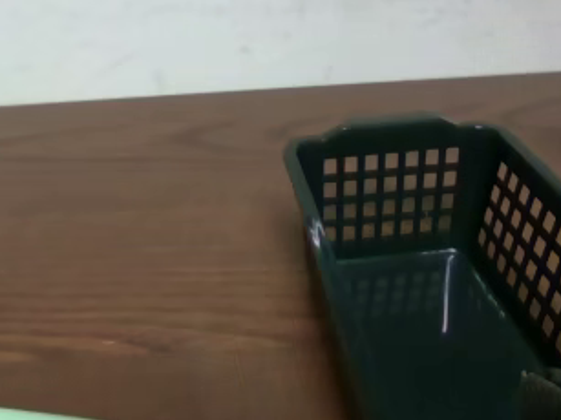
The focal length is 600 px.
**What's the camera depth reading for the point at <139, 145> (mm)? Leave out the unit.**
515

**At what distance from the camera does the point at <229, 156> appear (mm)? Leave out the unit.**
496

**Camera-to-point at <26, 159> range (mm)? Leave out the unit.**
497

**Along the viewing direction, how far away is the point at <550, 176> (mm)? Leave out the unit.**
299

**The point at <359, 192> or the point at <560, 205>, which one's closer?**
point at <560, 205>

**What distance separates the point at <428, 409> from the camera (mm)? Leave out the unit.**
289

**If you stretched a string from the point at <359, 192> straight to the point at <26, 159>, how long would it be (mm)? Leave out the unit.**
304

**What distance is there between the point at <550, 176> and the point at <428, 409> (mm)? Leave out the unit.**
128

